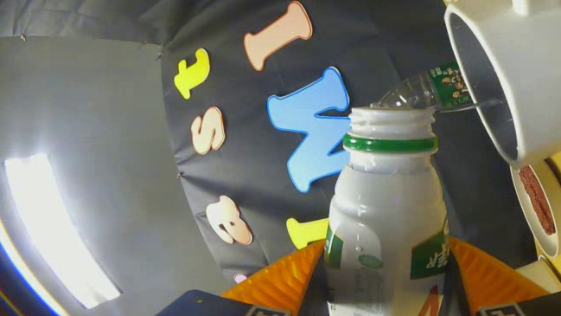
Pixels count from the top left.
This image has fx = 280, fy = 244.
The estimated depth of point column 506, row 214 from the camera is 20.3 inches.
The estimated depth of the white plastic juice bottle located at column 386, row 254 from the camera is 3.6 inches.
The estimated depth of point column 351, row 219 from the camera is 3.8 inches.
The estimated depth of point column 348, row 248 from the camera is 3.9 inches.
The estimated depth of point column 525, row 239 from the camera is 19.4 inches.
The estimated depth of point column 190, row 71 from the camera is 42.3 inches.
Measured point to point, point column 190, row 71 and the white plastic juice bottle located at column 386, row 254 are 45.2 inches apart.
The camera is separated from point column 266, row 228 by 37.4 inches.
